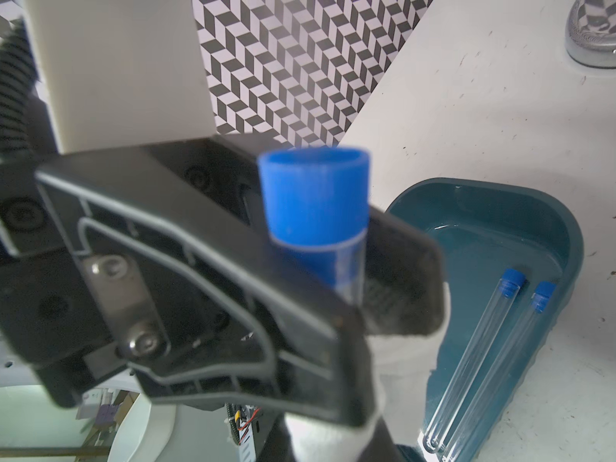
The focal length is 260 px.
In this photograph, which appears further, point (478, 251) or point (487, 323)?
point (478, 251)

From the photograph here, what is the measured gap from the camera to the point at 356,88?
1.876 feet

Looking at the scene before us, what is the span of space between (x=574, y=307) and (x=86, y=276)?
28.6 centimetres

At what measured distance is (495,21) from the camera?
15.31 inches

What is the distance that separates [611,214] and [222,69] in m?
0.538

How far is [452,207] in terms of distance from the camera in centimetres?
26.0

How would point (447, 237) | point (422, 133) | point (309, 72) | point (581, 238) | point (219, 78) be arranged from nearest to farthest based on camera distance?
point (581, 238), point (447, 237), point (422, 133), point (219, 78), point (309, 72)

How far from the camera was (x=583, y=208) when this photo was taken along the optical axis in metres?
0.212

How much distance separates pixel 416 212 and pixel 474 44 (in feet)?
1.006

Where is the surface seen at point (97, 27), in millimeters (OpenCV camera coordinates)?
(-55, -49, 70)

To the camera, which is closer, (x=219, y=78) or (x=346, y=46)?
(x=219, y=78)

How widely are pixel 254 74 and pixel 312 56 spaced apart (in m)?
0.119

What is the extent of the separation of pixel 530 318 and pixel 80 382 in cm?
27.8

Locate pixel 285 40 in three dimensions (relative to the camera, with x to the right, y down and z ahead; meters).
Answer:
(-0.041, -0.326, 0.488)

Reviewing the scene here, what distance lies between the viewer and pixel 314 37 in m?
0.503

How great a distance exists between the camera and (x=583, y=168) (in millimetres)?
225

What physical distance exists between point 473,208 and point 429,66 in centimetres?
33.1

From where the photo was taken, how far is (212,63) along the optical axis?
46.3 centimetres

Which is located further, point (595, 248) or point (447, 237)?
point (447, 237)

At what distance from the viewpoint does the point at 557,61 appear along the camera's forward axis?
0.288 metres

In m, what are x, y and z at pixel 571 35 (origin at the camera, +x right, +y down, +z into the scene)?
(0.275, -0.192, 0.275)

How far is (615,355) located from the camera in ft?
0.536

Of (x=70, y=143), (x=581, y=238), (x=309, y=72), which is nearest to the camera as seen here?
(x=70, y=143)
